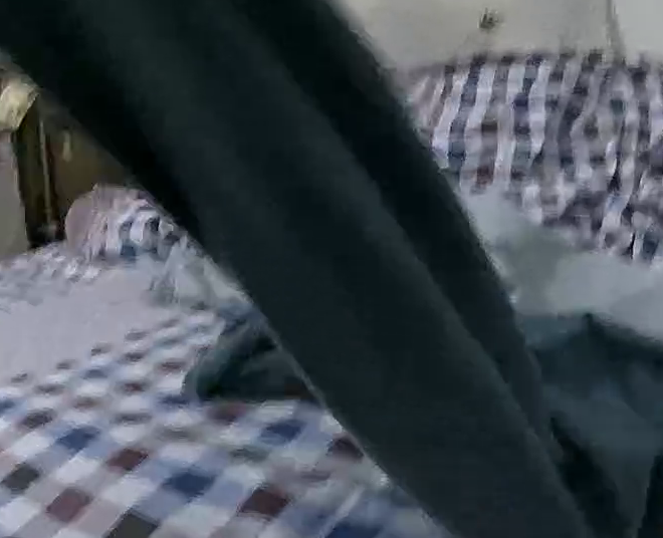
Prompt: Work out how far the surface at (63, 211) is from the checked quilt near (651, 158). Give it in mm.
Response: around 1398 millimeters

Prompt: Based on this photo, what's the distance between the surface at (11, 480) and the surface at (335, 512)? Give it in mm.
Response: around 195 millimeters

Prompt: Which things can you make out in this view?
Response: Checked bedding, dark fabric, pale cloth, a wall

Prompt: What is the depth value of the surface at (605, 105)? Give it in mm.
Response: around 883 millimeters

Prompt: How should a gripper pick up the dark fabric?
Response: Pinch a fold and lift slowly

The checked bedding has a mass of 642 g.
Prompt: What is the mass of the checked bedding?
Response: 642 g

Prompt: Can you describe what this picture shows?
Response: A blurry close view of long dark fabric hanging across a bed with checked bedding, with more rumpled cloth and a pale wall behind it.

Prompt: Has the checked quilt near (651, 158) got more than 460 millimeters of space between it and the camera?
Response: yes

